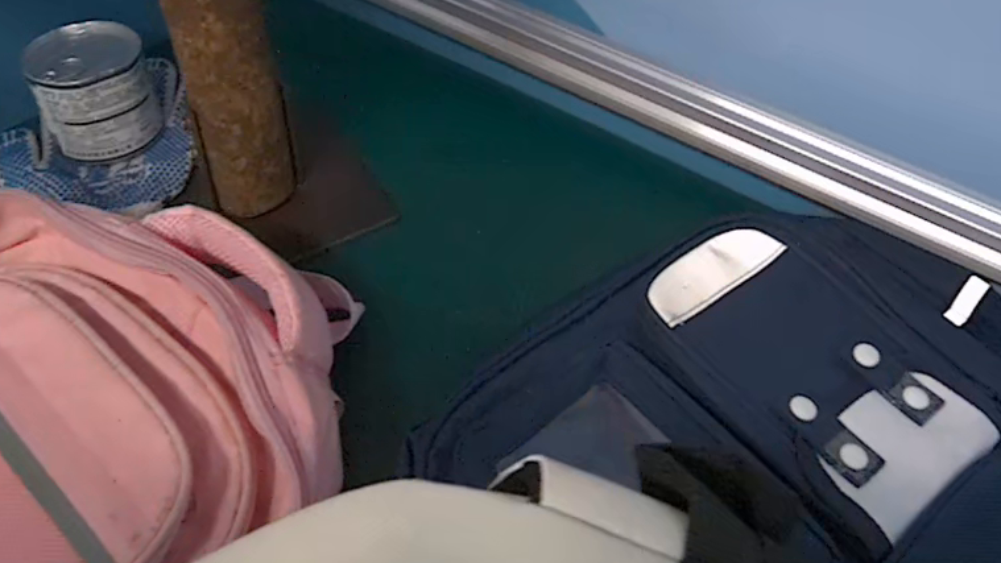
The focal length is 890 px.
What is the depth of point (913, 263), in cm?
56.9
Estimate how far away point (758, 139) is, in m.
0.60
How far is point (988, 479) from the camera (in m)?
0.46
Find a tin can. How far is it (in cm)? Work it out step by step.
Location: (83, 65)
Edge pixels: (70, 24), (116, 158)
Apparent size = √((116 - 70)² + (158 - 24)²) = 142 px
True size ≈ 9.8 cm
Depth = focal length × true size / apparent size = 890 × 9.8 / 142 = 61.4 cm
